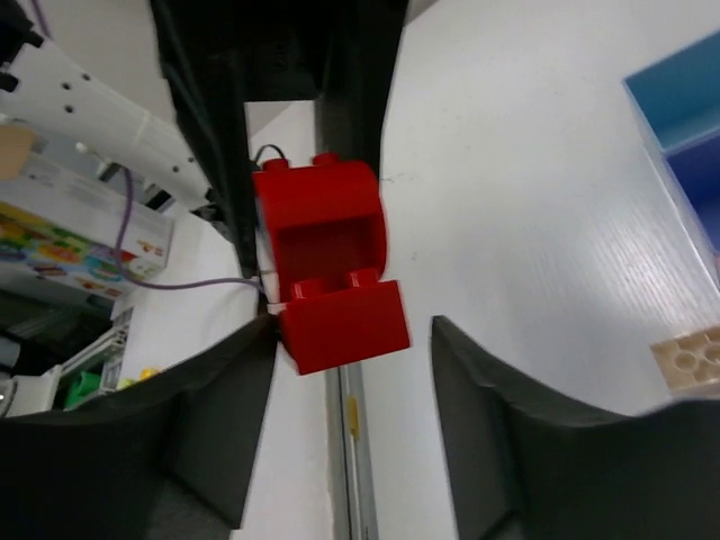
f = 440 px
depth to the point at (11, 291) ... 105.3 inches
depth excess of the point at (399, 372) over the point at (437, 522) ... 3.1 inches
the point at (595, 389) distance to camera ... 12.1 inches
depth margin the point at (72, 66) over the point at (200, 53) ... 10.6 inches
